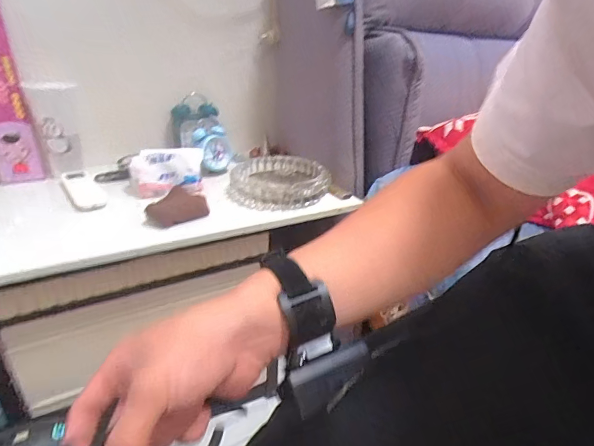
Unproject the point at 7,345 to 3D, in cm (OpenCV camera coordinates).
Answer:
(-41.8, 17.6, 54.7)

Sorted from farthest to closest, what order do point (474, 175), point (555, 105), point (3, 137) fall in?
point (3, 137), point (474, 175), point (555, 105)

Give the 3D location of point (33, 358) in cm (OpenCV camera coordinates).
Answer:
(-40.0, 20.6, 57.5)

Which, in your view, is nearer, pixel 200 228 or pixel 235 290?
pixel 235 290

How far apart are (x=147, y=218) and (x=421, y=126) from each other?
561mm

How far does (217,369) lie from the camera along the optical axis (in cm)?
23.4

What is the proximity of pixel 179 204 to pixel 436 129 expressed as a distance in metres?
0.52

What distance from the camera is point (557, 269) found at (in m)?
0.44

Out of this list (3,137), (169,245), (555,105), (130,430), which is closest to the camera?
(130,430)

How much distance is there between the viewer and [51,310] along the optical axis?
55.4 cm

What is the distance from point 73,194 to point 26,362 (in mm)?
268

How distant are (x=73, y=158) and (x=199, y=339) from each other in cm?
64.5

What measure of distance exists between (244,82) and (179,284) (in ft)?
1.76

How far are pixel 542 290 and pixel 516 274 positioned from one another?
0.03 metres

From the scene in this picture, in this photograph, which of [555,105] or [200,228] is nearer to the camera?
[555,105]

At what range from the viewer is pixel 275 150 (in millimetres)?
946

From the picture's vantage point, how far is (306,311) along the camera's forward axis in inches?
10.66

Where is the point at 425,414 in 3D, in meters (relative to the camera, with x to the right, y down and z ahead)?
(0.155, 0.230, 0.454)

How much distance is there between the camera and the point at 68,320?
1.894 feet

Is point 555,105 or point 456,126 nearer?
point 555,105

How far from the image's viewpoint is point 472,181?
1.075ft

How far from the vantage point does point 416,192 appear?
321 millimetres

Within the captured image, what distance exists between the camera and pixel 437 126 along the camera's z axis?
77.1 centimetres
